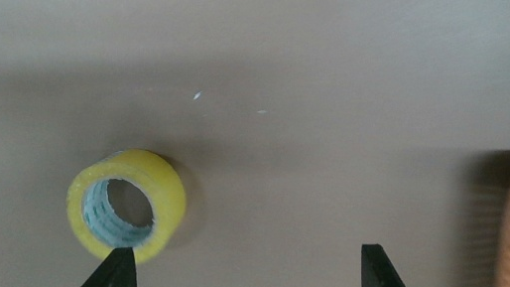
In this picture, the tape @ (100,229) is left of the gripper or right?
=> left
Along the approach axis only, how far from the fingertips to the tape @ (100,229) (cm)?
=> 19.6
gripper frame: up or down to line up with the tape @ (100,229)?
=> down
